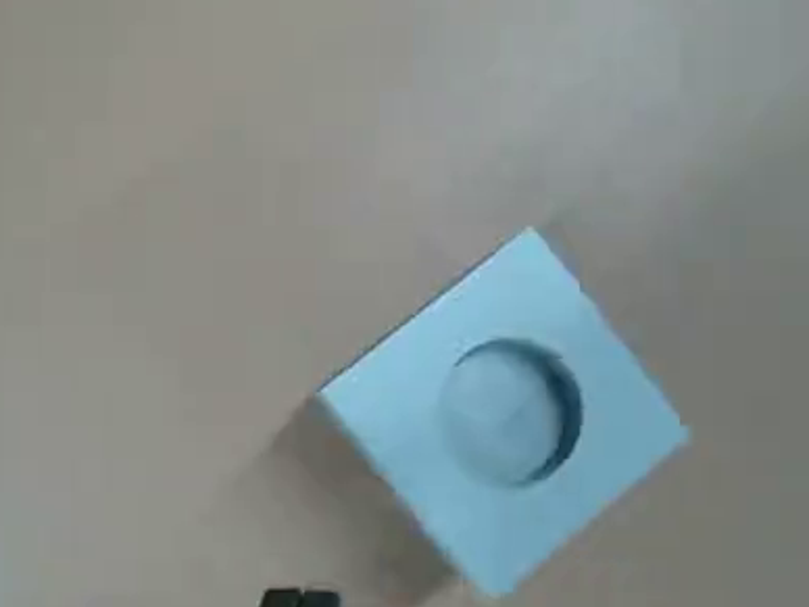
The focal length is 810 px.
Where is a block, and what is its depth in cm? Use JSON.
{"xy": [501, 436], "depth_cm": 28.5}
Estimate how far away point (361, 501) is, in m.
0.352
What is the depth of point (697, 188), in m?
0.364
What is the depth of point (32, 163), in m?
0.345
